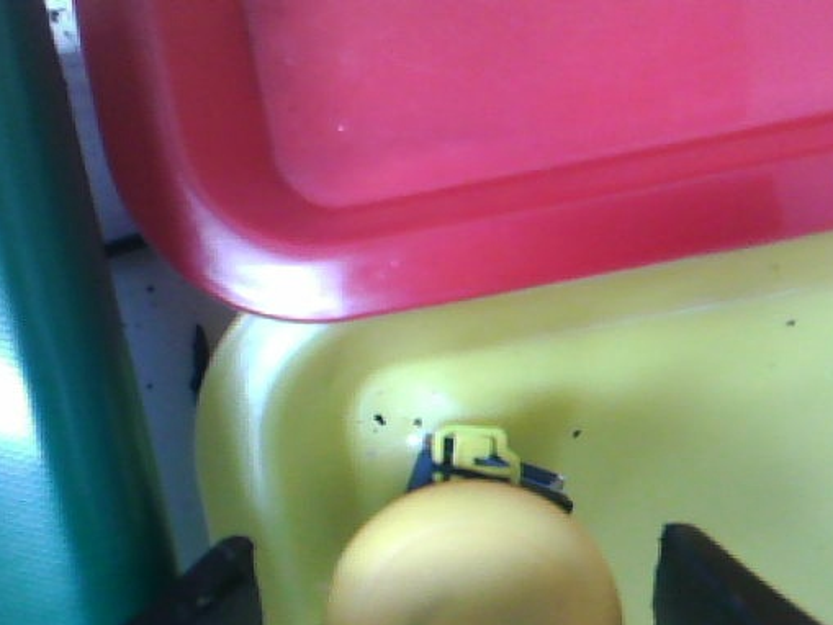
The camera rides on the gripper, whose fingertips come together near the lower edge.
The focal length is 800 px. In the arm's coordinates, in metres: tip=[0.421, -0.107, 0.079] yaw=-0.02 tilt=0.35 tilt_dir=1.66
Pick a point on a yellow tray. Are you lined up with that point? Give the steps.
Yellow tray: pixel (779, 396)
Spot straight below the gripper: (473, 594)
Error right in the picture ≈ 0.066 m
Error up in the picture ≈ 0.025 m
Picture right, in the arm's axes = (cos(yaw), sin(yaw)) = (cos(-0.02), sin(-0.02)) = (1.000, -0.020)
Picture up, in the arm's axes = (-sin(yaw), cos(yaw)) = (0.020, 1.000)
Move = error right · picture right + error up · picture up = 0.066 · (1.000, -0.020) + 0.025 · (0.020, 1.000) = (0.067, 0.024) m
Target = tip + move = (0.421, -0.107) + (0.067, 0.024) = (0.488, -0.083) m
Length of the move = √(0.067² + 0.024²) = 0.071 m
Lined up (within 0.02 m)? 0.071 ≥ 0.02, so no
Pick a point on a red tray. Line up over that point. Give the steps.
Red tray: pixel (333, 159)
Spot straight below the gripper: (473, 594)
Error right in the picture ≈ -0.029 m
Error up in the picture ≈ 0.077 m
Picture right, in the arm's axes = (cos(yaw), sin(yaw)) = (cos(-0.02), sin(-0.02)) = (1.000, -0.020)
Picture up, in the arm's axes = (-sin(yaw), cos(yaw)) = (0.020, 1.000)
Move = error right · picture right + error up · picture up = -0.029 · (1.000, -0.020) + 0.077 · (0.020, 1.000) = (-0.027, 0.078) m
Target = tip + move = (0.421, -0.107) + (-0.027, 0.078) = (0.394, -0.029) m
Length of the move = √((-0.027)² + 0.078²) = 0.083 m
Lined up already (within 0.02 m)? 0.083 ≥ 0.02, so no
